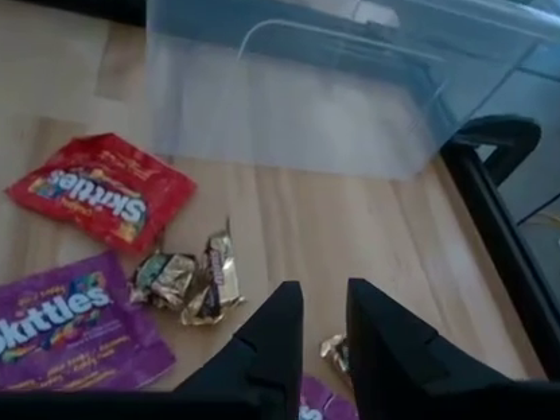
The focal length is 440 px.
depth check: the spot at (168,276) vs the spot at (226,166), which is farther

the spot at (226,166)

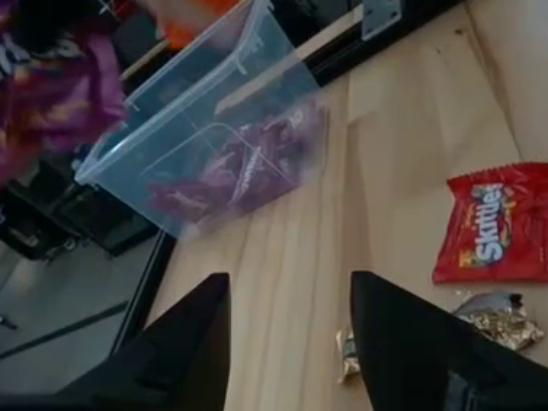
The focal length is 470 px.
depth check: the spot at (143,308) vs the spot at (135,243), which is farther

the spot at (135,243)

